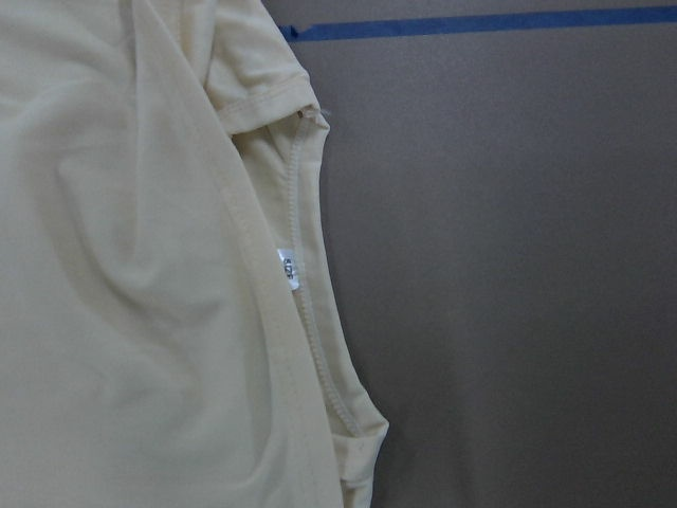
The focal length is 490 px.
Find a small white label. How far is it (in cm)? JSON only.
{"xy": [288, 258], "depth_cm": 24.0}
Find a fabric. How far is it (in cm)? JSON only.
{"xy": [172, 378], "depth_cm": 22.4}
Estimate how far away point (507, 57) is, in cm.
26.7
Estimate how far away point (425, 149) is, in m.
0.256
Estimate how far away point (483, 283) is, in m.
0.243
